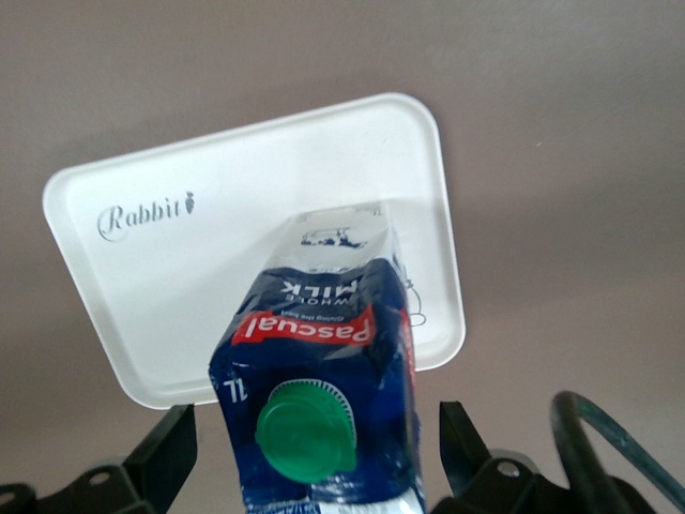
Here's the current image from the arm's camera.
The nearer to the camera, of the tray at (161, 278) and the milk at (321, 375), is the milk.
Of the surface at (578, 303) and the surface at (400, 292), the camera is closer to the surface at (400, 292).
Relative to the camera, the surface at (189, 159) sits at a depth of 30.9 centimeters.
The surface at (102, 337) has a depth from the camera of 35.3 centimeters.
The surface at (517, 465) has a depth from the camera of 10.4 centimeters.
